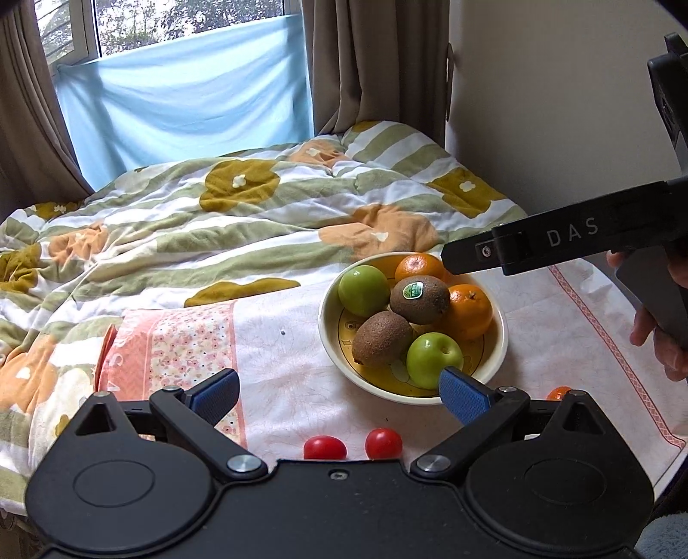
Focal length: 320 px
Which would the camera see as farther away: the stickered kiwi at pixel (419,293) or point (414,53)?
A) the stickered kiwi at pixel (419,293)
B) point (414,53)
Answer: B
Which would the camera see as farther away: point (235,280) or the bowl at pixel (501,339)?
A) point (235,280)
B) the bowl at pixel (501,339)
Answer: A
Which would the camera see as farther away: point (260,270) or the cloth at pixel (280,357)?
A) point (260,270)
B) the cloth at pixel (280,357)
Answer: A
